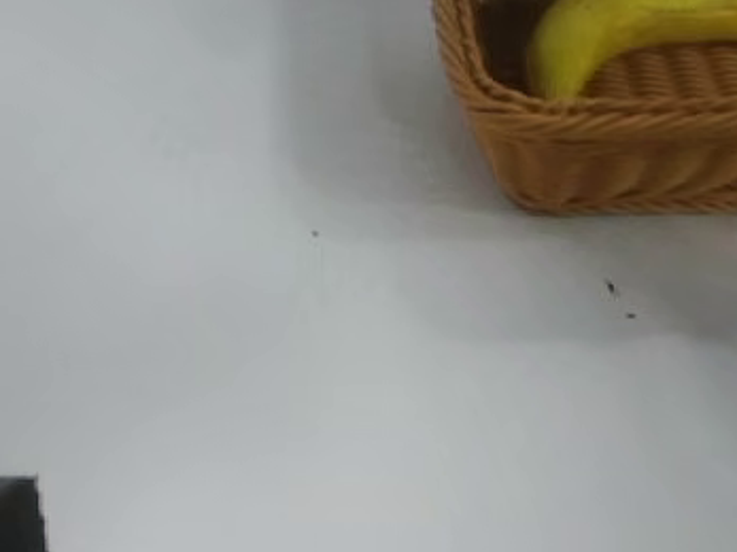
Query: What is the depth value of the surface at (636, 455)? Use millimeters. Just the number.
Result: 334
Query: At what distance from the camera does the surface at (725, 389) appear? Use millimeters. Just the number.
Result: 350
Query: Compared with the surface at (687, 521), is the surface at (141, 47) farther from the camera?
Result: yes
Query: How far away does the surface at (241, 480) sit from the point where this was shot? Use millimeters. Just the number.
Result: 328
